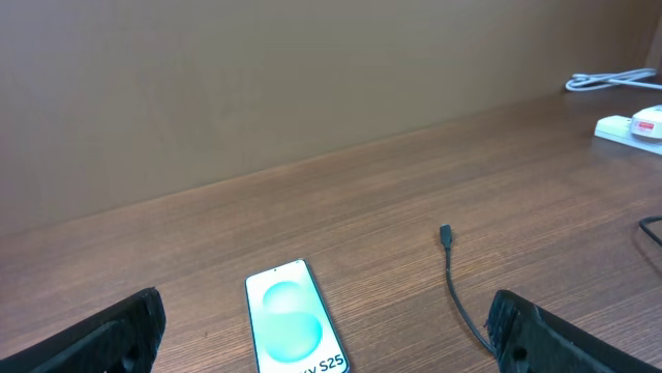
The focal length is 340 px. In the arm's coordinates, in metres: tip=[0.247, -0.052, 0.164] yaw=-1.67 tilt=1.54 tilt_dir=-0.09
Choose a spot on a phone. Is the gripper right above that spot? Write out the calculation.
Phone: pixel (297, 346)
Going straight down, the gripper lands: below the image
Error right in the image ≈ -0.052 m
Error up in the image ≈ 0.115 m
Image right, in the arm's axes = (cos(yaw), sin(yaw)) = (cos(-1.67), sin(-1.67)) = (-0.099, -0.995)
Image up, in the arm's axes = (-sin(yaw), cos(yaw)) = (0.995, -0.099)
Move = error right × image right + error up × image up = -0.052 × (-0.099, -0.995) + 0.115 × (0.995, -0.099) = (0.120, 0.040) m
Target = tip + move = (0.247, -0.052) + (0.120, 0.040) = (0.367, -0.012) m
Distance to move = √(0.120² + 0.040²) = 0.126 m
Lined up (within 0.02 m)? 0.126 ≥ 0.02, so no
